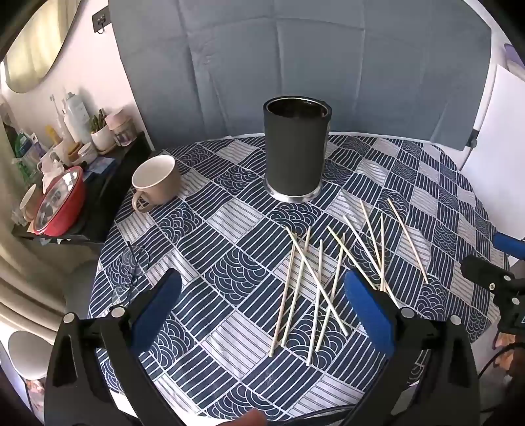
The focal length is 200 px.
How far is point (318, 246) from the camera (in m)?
0.309
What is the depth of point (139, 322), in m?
0.062
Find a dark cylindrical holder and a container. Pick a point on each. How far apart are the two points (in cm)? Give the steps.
Dark cylindrical holder: pixel (296, 122), depth ≈ 25.2 cm
Container: pixel (119, 122), depth ≈ 38.9 cm
Gap across the image ≈ 43.2 cm
Depth gap = 38.9 - 25.2 = 13.7 cm
Distance = √(gap across the image² + depth gap²) = √(43.2² + 13.7²) = 45.3 cm
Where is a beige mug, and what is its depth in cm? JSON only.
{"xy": [146, 181], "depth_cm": 36.2}
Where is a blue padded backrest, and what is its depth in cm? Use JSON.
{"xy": [400, 67], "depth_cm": 32.4}
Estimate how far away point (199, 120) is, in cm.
47.3
